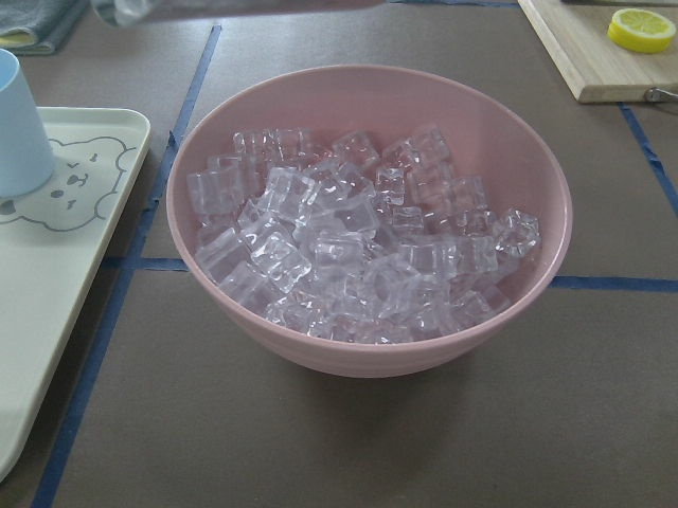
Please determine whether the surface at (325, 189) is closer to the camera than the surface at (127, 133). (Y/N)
Y

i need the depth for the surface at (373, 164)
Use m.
0.322

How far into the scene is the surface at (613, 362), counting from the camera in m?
0.293

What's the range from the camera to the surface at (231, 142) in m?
0.291

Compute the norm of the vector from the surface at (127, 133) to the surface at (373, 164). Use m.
0.222

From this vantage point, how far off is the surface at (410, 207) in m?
0.309

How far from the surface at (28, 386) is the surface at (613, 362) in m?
0.338

